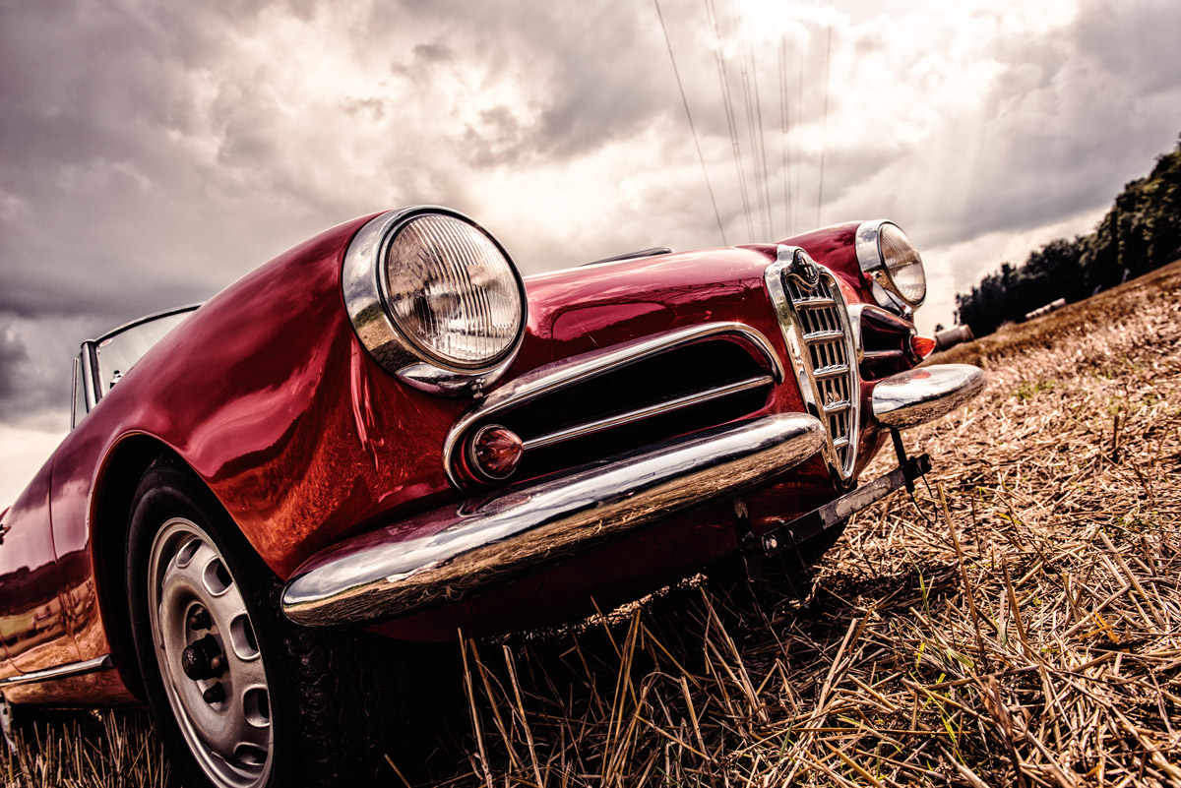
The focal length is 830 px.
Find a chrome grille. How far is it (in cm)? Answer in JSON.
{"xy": [626, 396], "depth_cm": 105.5}
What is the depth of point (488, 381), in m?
0.877
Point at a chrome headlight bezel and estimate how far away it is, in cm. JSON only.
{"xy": [389, 328], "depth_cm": 82.4}
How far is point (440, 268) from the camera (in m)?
0.859
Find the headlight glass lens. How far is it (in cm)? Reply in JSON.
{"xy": [453, 291], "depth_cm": 85.9}
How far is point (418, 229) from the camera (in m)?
0.867
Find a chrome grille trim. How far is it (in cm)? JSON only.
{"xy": [601, 367], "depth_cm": 92.0}
